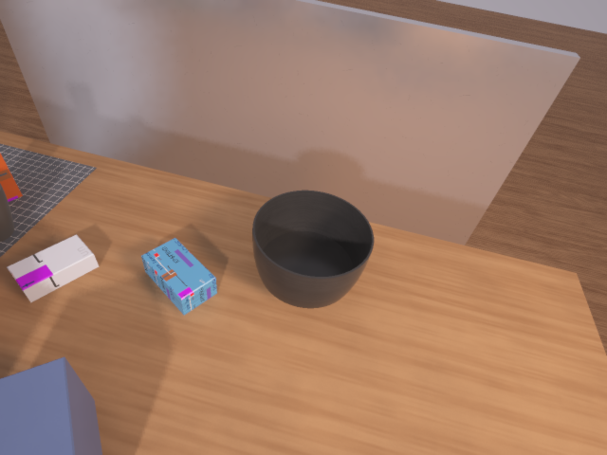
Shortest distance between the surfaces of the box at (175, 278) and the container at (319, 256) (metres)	0.037
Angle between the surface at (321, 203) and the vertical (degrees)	2
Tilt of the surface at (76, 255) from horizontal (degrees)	1
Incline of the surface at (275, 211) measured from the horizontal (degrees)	86
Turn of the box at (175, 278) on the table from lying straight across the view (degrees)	44
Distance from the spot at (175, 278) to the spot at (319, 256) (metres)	0.139
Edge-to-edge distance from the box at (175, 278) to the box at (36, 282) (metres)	0.042
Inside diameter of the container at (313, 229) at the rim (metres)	0.104
